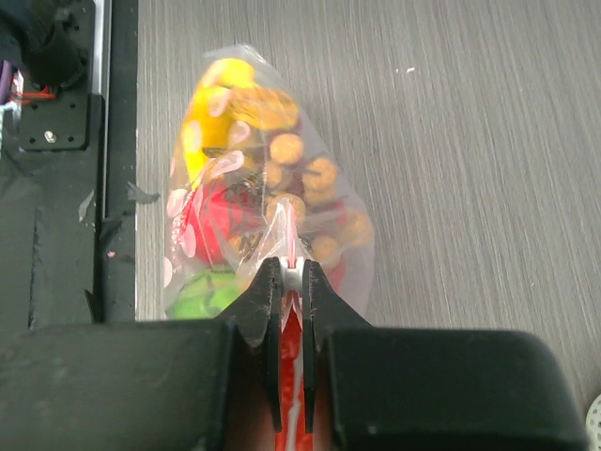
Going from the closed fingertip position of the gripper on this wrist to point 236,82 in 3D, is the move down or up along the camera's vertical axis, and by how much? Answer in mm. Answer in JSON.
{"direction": "up", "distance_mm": 127}

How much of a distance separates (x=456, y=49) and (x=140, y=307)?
0.49 metres

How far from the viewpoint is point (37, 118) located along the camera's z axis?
0.40 metres

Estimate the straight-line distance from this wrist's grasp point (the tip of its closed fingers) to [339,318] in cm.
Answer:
6.3

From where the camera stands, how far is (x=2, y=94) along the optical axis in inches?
16.04

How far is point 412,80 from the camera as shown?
0.46 m

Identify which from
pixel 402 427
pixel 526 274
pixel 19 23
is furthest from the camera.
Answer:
pixel 526 274

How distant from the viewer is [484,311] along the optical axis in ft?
1.32

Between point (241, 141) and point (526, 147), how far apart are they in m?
0.38

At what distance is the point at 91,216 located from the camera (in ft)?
1.28

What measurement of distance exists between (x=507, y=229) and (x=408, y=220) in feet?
0.39

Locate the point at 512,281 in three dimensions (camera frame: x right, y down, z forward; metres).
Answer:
(0.238, 0.064, 0.413)

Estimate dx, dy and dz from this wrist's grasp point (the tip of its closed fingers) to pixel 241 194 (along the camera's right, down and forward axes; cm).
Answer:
(-3.3, -3.7, 7.1)

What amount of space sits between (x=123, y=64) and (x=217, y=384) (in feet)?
1.61

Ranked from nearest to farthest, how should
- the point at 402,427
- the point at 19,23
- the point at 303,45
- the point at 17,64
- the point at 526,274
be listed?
the point at 402,427
the point at 19,23
the point at 17,64
the point at 526,274
the point at 303,45

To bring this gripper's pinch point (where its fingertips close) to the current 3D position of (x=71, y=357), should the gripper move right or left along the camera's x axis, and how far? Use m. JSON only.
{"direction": "left", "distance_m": 0.018}

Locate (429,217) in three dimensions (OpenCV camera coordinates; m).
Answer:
(0.146, -0.009, 0.421)

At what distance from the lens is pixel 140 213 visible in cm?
39.7

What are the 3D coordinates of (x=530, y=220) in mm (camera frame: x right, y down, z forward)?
(269, -6, 430)

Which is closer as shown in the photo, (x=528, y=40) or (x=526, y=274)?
(x=526, y=274)

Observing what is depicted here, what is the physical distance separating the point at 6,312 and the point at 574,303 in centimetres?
60.6

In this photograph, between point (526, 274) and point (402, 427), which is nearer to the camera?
point (402, 427)

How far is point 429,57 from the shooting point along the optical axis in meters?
0.47

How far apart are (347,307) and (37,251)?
0.40 meters

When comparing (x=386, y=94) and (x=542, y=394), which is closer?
(x=542, y=394)

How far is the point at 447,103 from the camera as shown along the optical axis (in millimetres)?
454

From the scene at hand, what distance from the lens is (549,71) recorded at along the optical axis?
47.6 cm
